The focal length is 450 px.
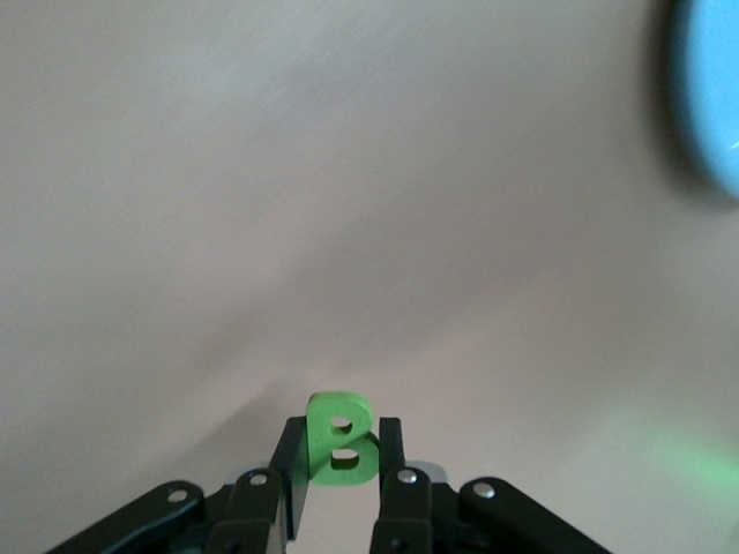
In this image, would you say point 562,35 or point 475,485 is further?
point 562,35

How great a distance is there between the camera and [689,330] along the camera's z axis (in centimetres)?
33.0

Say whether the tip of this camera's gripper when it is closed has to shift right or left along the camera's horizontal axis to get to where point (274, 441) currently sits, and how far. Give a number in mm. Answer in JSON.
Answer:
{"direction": "left", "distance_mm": 36}

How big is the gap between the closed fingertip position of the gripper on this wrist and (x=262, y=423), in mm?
61

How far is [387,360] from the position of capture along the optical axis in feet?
0.756

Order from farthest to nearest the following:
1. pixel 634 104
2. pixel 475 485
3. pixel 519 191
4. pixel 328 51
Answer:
pixel 634 104, pixel 519 191, pixel 328 51, pixel 475 485

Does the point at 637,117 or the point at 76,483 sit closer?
the point at 76,483

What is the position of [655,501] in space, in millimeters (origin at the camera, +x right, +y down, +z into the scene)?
(223, 175, 348)

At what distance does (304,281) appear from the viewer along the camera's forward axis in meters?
0.206

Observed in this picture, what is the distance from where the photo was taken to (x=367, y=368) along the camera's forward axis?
0.743ft

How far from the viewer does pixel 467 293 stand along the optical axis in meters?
0.244

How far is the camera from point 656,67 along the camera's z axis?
0.273 metres

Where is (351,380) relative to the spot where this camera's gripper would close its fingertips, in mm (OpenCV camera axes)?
(1, -9, 60)

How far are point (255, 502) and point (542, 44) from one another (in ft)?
0.826

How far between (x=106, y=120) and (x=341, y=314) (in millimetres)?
124

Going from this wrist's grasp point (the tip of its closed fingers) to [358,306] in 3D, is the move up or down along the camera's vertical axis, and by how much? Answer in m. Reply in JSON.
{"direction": "up", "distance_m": 0.046}

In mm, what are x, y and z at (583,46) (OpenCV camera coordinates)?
(119, -130, 249)

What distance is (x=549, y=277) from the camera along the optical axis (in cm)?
26.6

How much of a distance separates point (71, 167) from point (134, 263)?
0.041 m

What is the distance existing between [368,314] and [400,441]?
9.1cm

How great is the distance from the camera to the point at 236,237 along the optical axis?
19.1 cm

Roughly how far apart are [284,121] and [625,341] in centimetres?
26.2

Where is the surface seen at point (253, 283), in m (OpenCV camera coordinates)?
(-0.052, 0.002, 0.197)

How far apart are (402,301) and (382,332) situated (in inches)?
0.74

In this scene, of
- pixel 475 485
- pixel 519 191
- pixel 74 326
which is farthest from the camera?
pixel 519 191

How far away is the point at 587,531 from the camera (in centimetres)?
32.0

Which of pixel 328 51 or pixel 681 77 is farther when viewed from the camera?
pixel 681 77
